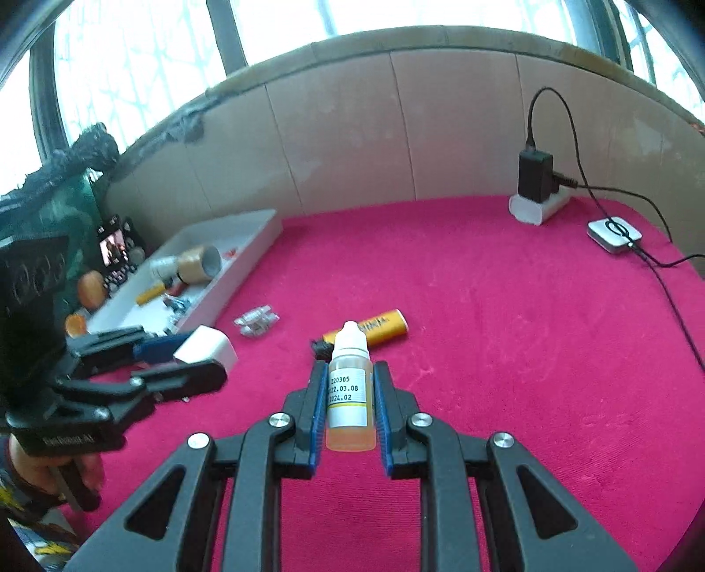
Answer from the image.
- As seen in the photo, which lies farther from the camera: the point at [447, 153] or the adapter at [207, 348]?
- the point at [447, 153]
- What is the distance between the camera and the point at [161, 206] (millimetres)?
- about 484 millimeters
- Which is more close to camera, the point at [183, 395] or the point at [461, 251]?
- the point at [183, 395]
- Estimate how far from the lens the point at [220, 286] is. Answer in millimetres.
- about 295 millimeters
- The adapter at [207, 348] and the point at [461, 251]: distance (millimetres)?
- about 270 millimeters
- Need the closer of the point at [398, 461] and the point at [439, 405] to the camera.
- the point at [398, 461]
